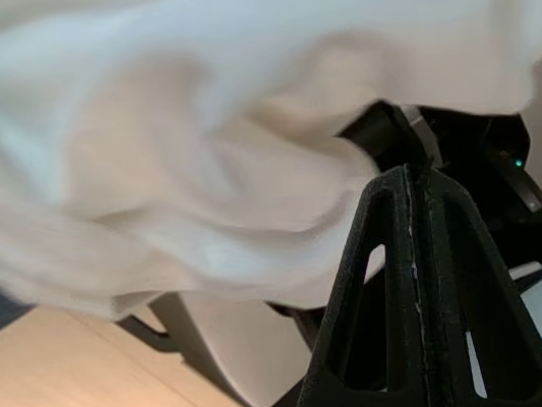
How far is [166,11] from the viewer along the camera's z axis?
14.8 centimetres

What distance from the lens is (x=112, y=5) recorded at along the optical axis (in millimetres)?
151

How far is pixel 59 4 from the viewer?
151mm

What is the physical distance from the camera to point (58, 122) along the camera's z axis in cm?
15.4

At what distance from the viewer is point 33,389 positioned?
997mm

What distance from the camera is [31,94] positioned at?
0.499ft

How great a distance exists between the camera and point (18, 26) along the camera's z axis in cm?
15.0

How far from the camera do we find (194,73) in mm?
153
